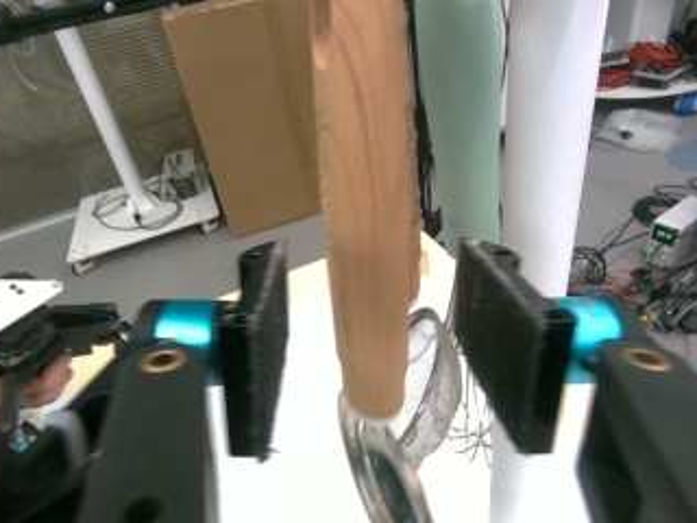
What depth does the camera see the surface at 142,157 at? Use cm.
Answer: 238.3 centimeters.
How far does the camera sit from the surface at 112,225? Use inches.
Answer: 83.9 inches.
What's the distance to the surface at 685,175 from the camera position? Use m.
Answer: 1.928 meters.
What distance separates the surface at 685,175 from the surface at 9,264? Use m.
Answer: 2.956 meters.
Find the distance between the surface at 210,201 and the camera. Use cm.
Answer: 216.7 centimeters.
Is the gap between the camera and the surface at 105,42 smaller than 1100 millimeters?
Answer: Nope.
